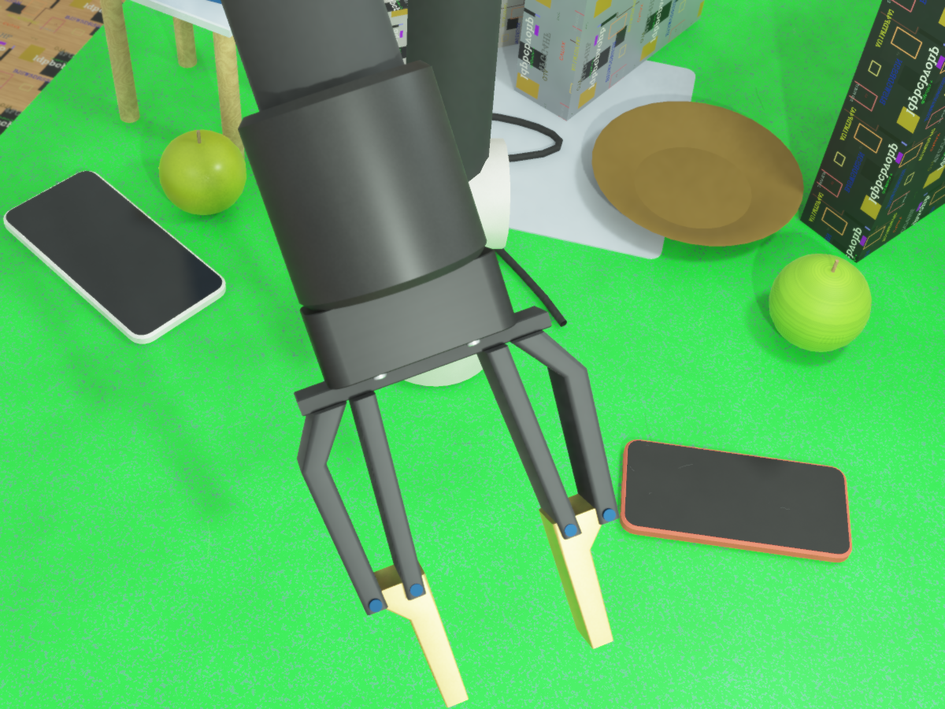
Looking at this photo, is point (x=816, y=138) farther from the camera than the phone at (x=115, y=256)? Yep.
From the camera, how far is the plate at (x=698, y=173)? 996 mm.
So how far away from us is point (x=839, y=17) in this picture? 1152 mm.
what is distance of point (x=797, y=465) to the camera 821 mm.
